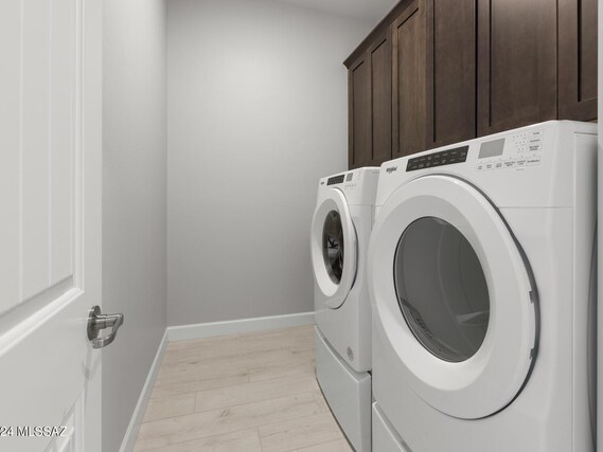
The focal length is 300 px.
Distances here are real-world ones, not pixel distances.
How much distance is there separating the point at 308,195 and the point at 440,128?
1.25m

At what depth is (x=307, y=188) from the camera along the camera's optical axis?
246 cm

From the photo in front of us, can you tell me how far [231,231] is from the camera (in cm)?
232

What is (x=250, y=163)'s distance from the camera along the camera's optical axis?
2333 mm

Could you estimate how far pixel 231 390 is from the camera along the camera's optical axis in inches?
63.2

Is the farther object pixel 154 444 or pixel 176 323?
pixel 176 323

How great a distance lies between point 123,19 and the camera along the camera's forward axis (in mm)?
1139

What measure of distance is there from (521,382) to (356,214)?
78 cm

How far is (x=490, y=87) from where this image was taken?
114 cm

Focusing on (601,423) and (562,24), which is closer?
(601,423)

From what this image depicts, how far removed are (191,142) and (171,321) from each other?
1.31m

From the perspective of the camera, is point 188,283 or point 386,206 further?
point 188,283

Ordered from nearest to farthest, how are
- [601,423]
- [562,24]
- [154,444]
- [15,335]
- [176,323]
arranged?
[15,335] < [601,423] < [562,24] < [154,444] < [176,323]

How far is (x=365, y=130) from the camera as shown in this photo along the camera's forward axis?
7.02 feet

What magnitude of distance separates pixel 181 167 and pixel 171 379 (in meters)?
1.39

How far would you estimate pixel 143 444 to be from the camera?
126 centimetres

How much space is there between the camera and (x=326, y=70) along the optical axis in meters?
2.46

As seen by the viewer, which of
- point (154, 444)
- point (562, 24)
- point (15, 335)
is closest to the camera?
point (15, 335)

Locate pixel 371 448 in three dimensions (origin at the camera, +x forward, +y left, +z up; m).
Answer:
(1.14, -0.27, -0.86)

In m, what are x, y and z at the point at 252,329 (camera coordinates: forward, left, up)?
(2.34, 0.37, -0.81)

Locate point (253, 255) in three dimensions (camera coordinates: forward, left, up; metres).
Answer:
(2.36, 0.37, -0.23)

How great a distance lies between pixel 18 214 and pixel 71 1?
34cm

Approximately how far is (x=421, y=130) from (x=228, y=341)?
1.88 metres
